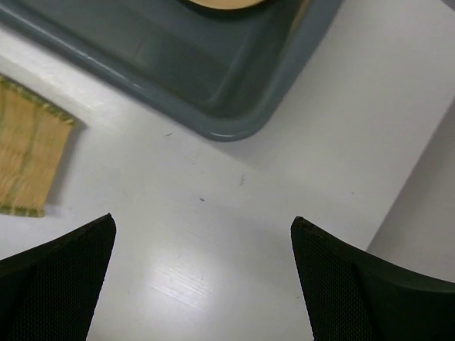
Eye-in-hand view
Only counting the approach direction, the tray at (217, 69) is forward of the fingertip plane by eleven inches.
